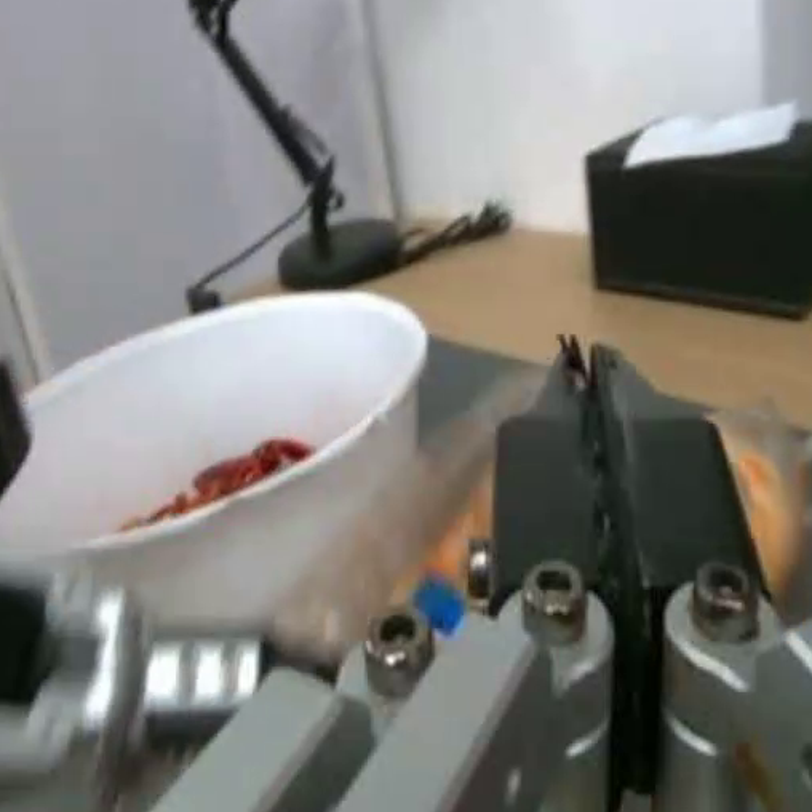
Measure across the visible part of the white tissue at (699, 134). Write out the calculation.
Real size ≈ 13.3 cm
Edges: (632, 144), (795, 122)
Size in pixels = sqrt((795 - 632)^2 + (144 - 122)^2) = 164 px
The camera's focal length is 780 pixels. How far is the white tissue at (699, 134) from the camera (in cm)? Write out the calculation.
Depth = focal length * real size / size in pixels = 780 * 13.3 / 164 = 63.3 cm
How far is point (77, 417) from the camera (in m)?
0.426
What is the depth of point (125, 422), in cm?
44.3
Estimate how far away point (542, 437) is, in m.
0.123
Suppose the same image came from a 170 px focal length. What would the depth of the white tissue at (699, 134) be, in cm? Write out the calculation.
Depth = focal length * real size / size in pixels = 170 * 13.3 / 164 = 13.8 cm
